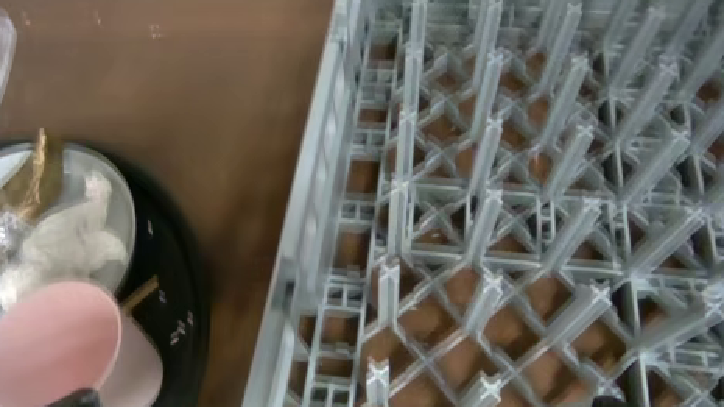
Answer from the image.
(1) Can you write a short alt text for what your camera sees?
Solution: An empty grey pronged rack on a brown surface, beside a round black container holding a pink cup and crumpled white material.
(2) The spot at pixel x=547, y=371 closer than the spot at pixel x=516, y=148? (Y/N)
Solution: Y
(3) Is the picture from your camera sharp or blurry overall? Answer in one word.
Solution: Blurry
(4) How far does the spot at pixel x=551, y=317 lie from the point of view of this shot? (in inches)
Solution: 13.3
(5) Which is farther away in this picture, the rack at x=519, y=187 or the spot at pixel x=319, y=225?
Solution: rack at x=519, y=187
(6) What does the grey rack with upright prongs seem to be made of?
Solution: It seems to be made of plastic.
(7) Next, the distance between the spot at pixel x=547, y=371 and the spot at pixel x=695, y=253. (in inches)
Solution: 5.6
